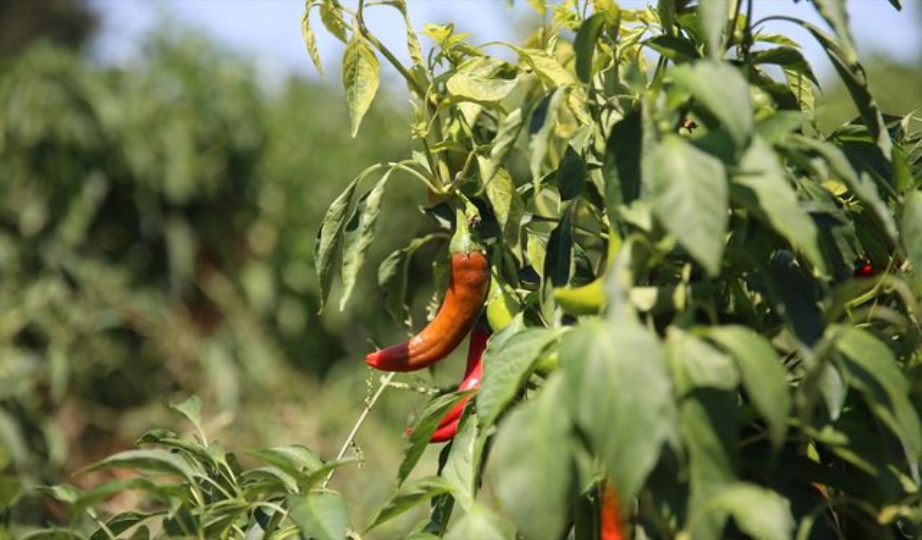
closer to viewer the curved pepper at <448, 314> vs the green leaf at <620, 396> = The green leaf
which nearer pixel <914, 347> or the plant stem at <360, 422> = Pixel <914, 347>
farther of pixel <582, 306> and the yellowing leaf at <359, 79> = The yellowing leaf at <359, 79>
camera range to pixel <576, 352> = 89.9 centimetres
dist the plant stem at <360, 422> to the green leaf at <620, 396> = 45.6 centimetres
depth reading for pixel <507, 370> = 101.7 centimetres
